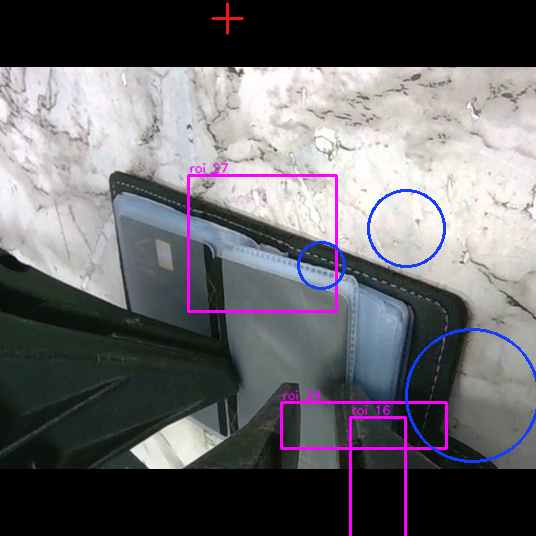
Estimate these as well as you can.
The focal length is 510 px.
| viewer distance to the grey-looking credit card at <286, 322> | 16 cm |
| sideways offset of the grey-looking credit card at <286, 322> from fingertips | Left 1 cm |
